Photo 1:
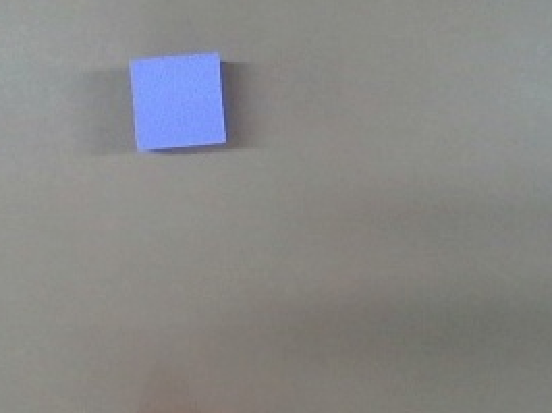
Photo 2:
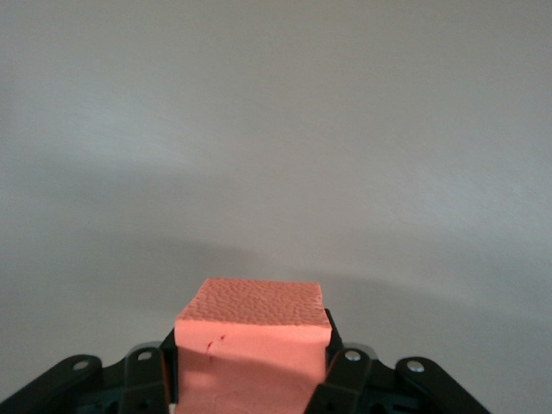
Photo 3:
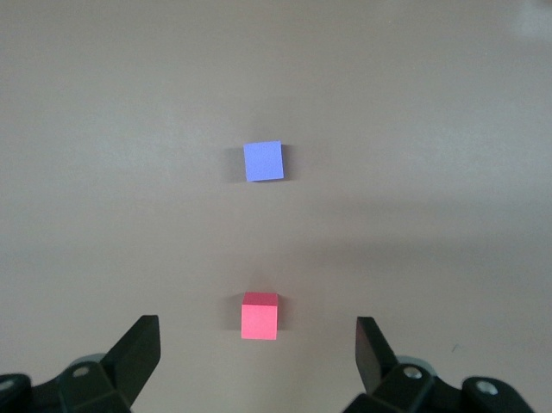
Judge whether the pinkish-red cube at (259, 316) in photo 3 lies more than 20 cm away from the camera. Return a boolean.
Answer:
true
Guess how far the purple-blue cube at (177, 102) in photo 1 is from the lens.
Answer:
~53.5 cm
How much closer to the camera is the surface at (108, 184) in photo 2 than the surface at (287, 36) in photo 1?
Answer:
30.8 cm
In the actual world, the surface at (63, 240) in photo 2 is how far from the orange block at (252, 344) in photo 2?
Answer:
~24.9 cm
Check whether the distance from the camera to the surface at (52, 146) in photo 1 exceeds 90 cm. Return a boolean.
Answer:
false
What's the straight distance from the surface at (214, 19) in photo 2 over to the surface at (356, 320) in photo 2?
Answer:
~27.3 cm
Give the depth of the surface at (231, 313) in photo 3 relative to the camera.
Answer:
~63.0 cm
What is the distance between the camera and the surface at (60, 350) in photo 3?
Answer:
~63.5 cm
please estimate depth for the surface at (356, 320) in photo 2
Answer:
~27.7 cm
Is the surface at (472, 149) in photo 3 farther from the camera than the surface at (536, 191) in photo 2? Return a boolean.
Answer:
true
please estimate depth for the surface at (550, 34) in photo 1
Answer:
~61.2 cm
